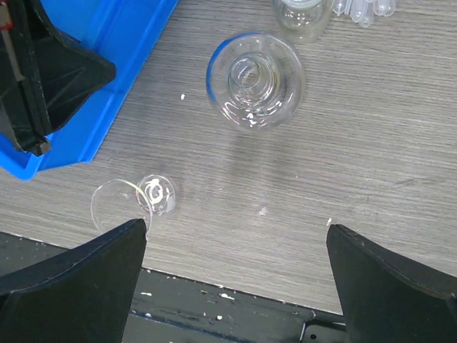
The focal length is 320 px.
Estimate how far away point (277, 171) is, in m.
0.305
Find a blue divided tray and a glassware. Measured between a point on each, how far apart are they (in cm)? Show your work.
Blue divided tray: pixel (121, 30), depth ~ 24.0 cm
Glassware: pixel (302, 19), depth ~ 27.2 cm
Gap in the image plane ~ 14.7 cm
Depth gap = 27.2 - 24.0 = 3.2 cm
Straight-line distance = sqrt(gap in the image plane**2 + depth gap**2) = sqrt(14.7**2 + 3.2**2) = 15.0 cm
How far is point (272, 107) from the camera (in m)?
0.262
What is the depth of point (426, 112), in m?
0.270
